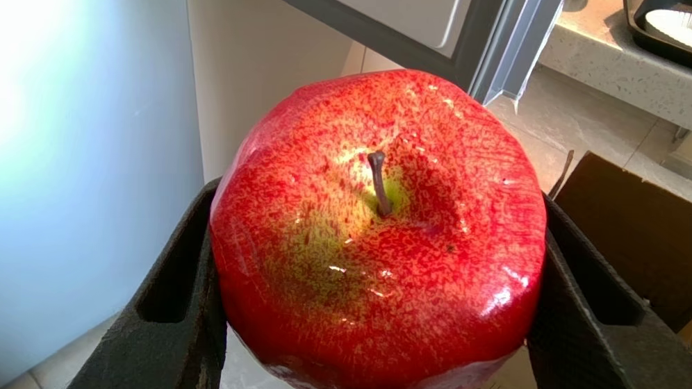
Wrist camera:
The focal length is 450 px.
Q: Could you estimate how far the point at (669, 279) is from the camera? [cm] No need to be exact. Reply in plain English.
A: Relative to the camera, the point at (669, 279) sits at a depth of 113 centimetres.
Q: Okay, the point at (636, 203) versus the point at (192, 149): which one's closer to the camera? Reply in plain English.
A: Of the point at (636, 203) and the point at (192, 149), the camera is closer to the point at (192, 149).
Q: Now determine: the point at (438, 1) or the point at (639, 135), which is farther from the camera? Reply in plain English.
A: From the camera's viewpoint, the farther of the point at (438, 1) and the point at (639, 135) is the point at (639, 135).
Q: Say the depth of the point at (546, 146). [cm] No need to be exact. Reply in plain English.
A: Measured from the camera, the point at (546, 146) is 188 centimetres away.
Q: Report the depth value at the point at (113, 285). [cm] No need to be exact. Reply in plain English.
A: From where the picture was taken, the point at (113, 285) is about 99 centimetres away.
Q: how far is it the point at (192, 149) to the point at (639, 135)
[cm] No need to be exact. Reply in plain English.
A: The 3D distance between the point at (192, 149) and the point at (639, 135) comes to 200 centimetres.
